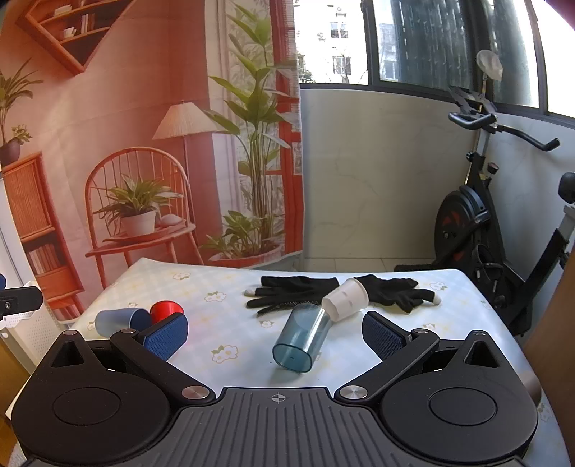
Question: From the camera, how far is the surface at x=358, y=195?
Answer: Close to 141.3 centimetres.

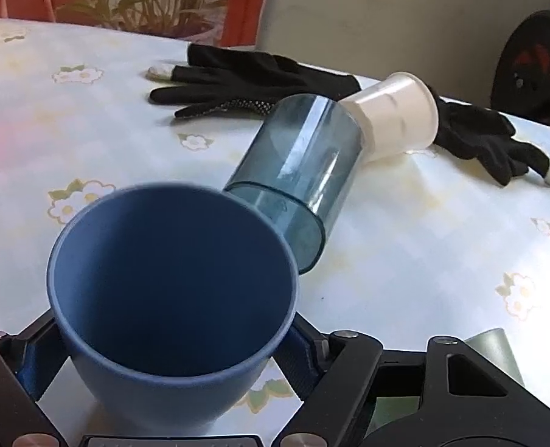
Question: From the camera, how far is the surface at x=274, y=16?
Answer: Close to 127.3 centimetres.

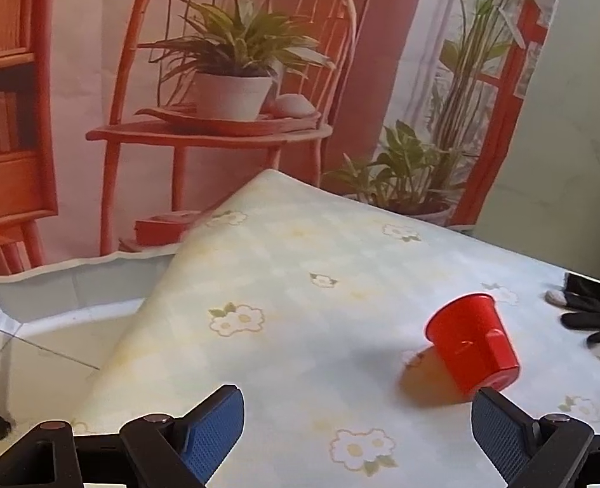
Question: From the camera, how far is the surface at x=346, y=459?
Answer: Close to 28.8 centimetres.

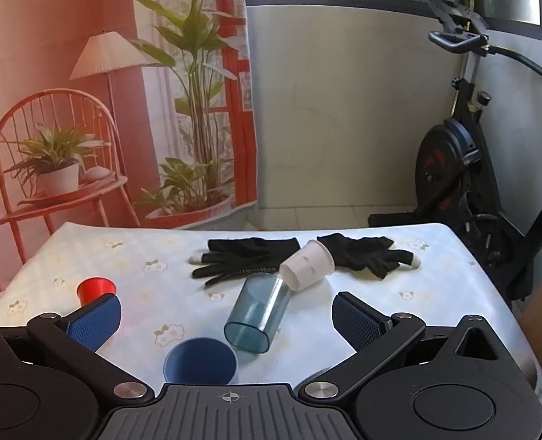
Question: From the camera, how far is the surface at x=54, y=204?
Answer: Close to 87.0 centimetres.

